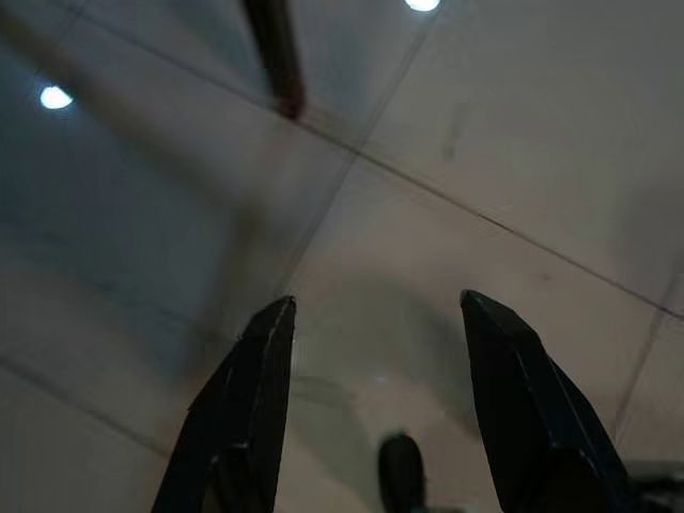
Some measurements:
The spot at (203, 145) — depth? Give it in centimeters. 81.1 cm
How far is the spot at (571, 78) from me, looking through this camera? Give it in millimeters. 807 mm
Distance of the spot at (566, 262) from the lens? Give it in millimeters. 739 mm
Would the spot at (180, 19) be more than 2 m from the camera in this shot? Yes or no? No
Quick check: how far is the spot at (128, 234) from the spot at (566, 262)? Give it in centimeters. 78.0 cm
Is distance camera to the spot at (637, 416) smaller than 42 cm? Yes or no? No
